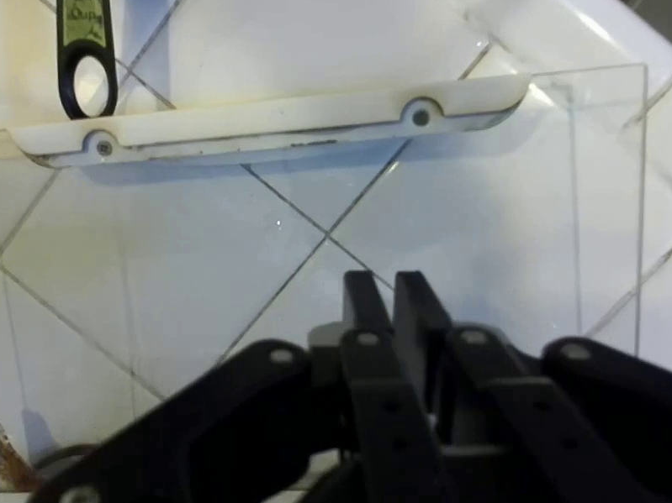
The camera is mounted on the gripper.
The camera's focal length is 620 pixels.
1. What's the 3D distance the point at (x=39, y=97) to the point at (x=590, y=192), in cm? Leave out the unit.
23.2
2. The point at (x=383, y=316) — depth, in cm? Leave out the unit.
14.2
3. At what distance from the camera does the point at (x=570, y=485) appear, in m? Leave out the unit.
0.082
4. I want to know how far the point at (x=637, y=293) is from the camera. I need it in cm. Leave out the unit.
25.9
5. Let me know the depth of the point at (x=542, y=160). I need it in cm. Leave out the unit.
25.1
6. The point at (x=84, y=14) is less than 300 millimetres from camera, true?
Yes.
